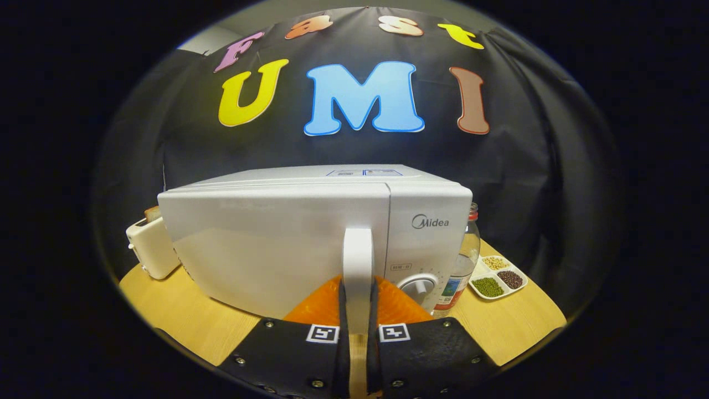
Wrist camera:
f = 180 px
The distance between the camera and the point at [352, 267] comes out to 0.11 m.
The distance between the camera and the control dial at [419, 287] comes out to 0.13 m.
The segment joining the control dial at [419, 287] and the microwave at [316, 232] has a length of 0.10 m.
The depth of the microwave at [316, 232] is 0.12 m.
